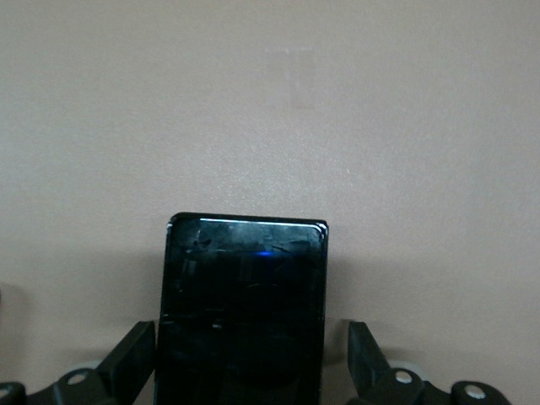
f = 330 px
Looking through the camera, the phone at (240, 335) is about 0.132 metres away.
